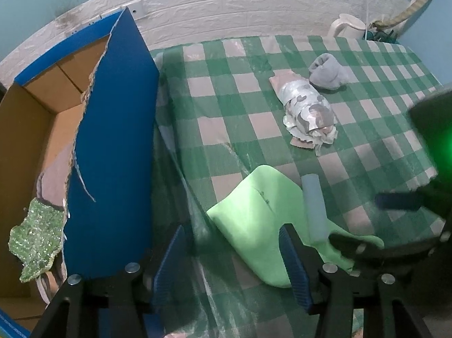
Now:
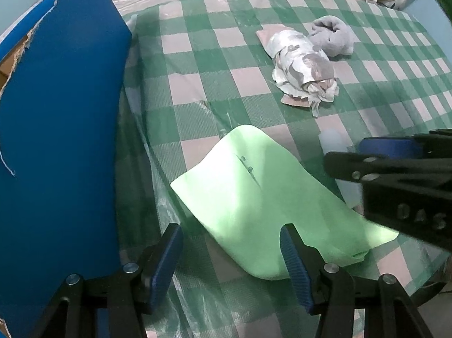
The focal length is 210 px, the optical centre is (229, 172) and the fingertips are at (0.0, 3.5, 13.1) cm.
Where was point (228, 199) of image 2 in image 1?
[249, 223]
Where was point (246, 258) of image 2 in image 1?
[262, 270]
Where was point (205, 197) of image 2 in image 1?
[232, 222]
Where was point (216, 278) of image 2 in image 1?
[239, 286]
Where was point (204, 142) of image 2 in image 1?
[229, 178]
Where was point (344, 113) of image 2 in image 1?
[342, 151]
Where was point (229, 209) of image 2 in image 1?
[250, 231]
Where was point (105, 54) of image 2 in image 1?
[142, 94]
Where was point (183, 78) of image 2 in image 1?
[210, 121]
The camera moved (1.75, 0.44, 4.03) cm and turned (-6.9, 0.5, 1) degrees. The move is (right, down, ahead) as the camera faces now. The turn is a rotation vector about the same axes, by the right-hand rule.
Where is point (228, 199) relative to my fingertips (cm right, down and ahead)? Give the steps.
In image 1: (249, 223)
Lens distortion: too large to triangulate
Estimated depth: about 14.0 cm
Right of the camera = (x - centre x) * depth / focal length = (228 - 229) * 14.0 / 210 = -0.1 cm
Down from the camera = (y - centre y) * depth / focal length = (199 - 172) * 14.0 / 210 = 1.8 cm
From the fingertips = (right, down, depth) - fingertips = (-0.1, 1.8, 14.0) - (0.0, 3.5, 13.1) = (-0.1, -1.7, 0.9) cm
Would the fingertips close on that exact spot? maybe
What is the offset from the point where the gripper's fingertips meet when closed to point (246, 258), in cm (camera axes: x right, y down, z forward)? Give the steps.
In image 1: (262, 270)
Lens distortion: too large to triangulate
Estimated depth: about 13.0 cm
Right of the camera: about 1.1 cm
Down from the camera: about 5.7 cm
From the fingertips = (right, down, depth) - fingertips = (1.1, 5.7, 13.0) - (0.0, 3.5, 13.1) = (1.1, 2.2, -0.1) cm
Would the fingertips close on that exact spot? no
